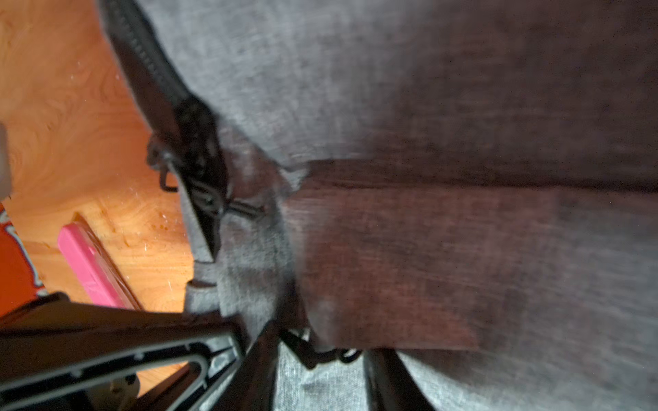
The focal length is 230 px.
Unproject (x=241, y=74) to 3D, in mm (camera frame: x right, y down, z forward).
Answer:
(-23, -33, 66)

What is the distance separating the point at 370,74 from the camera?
0.057 metres

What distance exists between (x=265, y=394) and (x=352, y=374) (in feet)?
0.154

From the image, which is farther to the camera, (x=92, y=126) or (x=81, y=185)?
(x=81, y=185)

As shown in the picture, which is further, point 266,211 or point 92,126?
point 92,126

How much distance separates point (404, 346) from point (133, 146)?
0.221 m

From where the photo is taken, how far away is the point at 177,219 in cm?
18.2

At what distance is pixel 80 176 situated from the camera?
0.231 meters

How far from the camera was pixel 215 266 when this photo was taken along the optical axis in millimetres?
100

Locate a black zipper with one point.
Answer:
(159, 79)

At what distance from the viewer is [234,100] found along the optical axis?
0.242ft

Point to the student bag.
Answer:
[427,124]

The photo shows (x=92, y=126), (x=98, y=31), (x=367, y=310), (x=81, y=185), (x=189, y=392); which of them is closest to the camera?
(x=367, y=310)

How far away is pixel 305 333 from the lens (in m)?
0.099

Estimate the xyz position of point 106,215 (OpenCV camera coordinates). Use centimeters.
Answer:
(-21.6, 1.5, 23.0)

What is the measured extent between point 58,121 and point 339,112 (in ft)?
0.992

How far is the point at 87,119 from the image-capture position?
7.78 inches

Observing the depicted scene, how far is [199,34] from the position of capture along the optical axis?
62 mm

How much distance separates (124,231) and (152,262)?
4.2cm

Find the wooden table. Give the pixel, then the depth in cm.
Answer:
(71, 135), 21.7 cm
